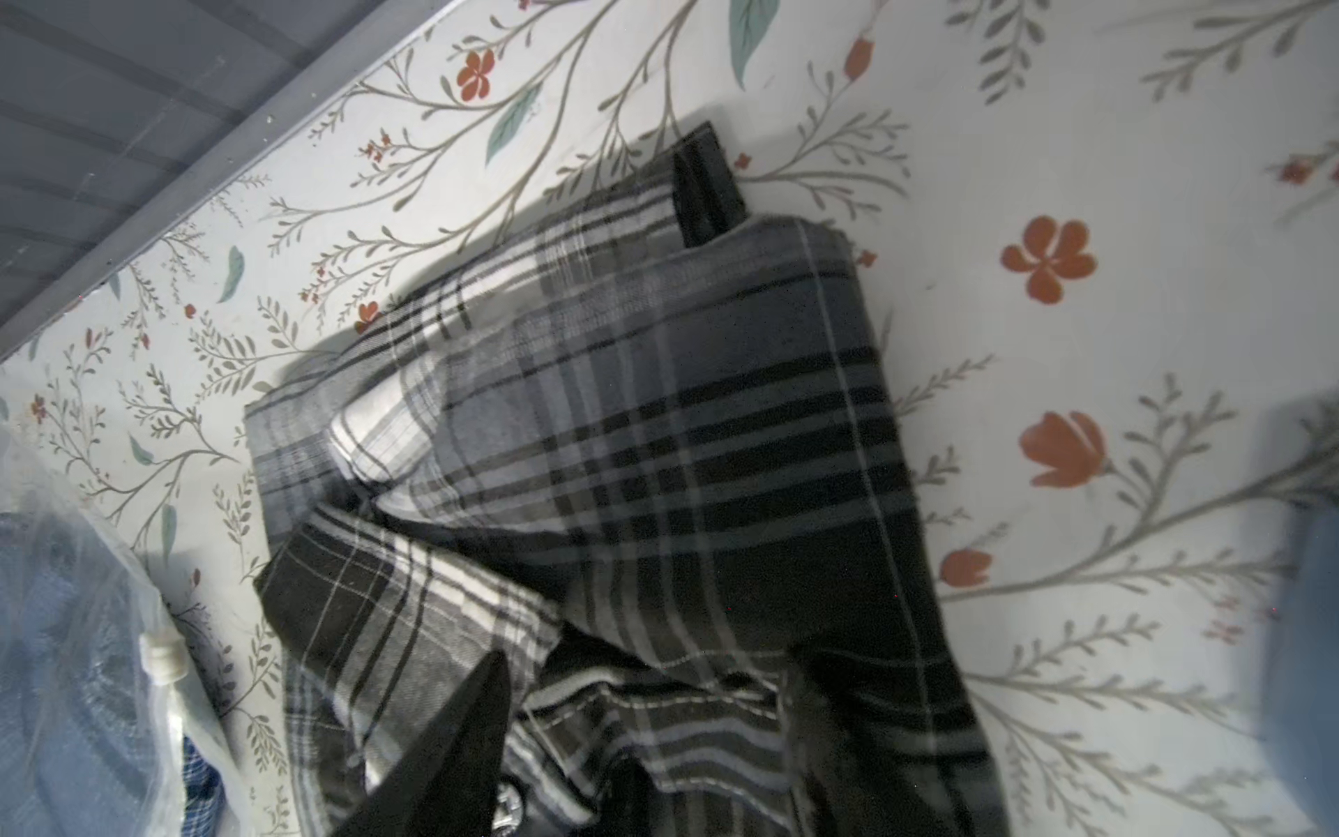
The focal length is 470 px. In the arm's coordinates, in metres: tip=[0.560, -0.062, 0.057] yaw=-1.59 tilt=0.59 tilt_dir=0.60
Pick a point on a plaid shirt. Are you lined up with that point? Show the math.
Plaid shirt: at (588, 472)
Where the gripper would land: (668, 662)
Offset right in the image ~ -0.020 m
Offset up in the image ~ 0.038 m
Image right, in the arm's axes = (cos(yaw), sin(yaw)) = (cos(-1.59), sin(-1.59)) = (-0.019, -1.000)
Image up, in the arm's axes = (-sin(yaw), cos(yaw)) = (1.000, -0.019)
Move = offset right * image right + offset up * image up = -0.020 * (-0.019, -1.000) + 0.038 * (1.000, -0.019) = (0.038, 0.019) m
New position = tip + move = (0.560, -0.062) + (0.038, 0.019) = (0.598, -0.043) m
Distance to move = sqrt(0.038**2 + 0.019**2) = 0.042 m
Lined up (within 0.02 m)? 0.042 >= 0.02, so no
